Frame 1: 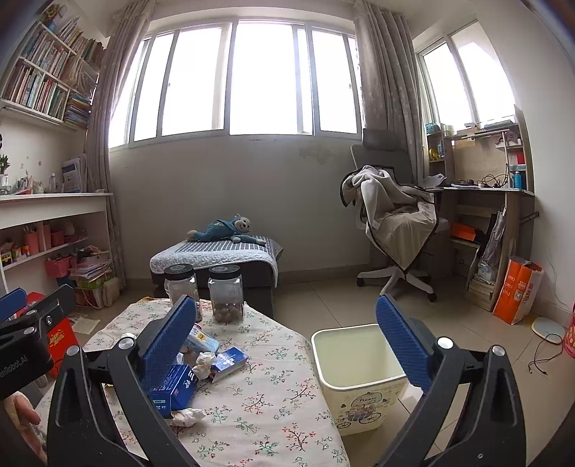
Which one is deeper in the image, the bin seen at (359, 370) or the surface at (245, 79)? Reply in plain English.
The surface at (245, 79), it's more distant.
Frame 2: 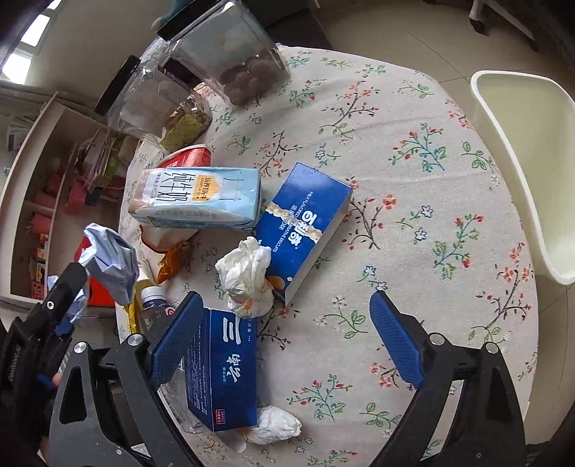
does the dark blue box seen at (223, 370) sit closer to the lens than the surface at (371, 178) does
Yes
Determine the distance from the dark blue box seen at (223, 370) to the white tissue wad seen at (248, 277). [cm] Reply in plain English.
7.7 cm or so.
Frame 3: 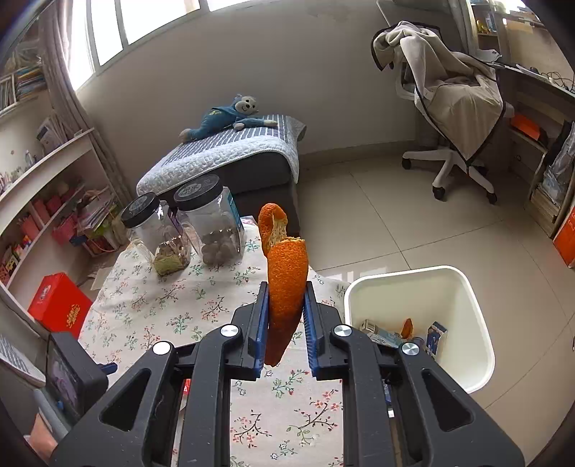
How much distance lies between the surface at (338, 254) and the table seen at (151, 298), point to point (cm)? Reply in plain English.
Around 58.4 cm, point to point.
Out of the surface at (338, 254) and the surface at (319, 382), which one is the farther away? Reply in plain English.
The surface at (338, 254) lies farther out.
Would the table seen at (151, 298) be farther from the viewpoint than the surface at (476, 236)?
No
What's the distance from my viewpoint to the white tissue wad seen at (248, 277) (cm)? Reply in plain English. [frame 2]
That's 14.2 cm.
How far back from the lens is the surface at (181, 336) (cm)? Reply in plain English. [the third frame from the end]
Close to 9.0 cm.
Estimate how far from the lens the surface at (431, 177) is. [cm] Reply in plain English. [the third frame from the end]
I'd say 149.4 cm.
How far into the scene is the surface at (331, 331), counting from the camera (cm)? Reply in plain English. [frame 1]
Maybe 54.7 cm.
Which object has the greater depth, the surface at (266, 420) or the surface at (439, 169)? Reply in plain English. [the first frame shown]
The more distant is the surface at (439, 169).
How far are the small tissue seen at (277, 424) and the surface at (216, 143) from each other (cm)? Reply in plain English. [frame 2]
Estimated: 30.6 cm.
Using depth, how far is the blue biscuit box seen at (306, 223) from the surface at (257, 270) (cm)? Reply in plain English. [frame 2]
Approximately 4.9 cm.
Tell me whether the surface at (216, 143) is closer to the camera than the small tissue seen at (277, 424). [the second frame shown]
No
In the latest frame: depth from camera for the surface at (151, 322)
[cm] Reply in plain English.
The camera is 35.1 cm from the surface at (151, 322).
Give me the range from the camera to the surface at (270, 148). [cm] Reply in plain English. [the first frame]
The depth is 144.6 cm.
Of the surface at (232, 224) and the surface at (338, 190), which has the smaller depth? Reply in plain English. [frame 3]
The closer one is the surface at (232, 224).
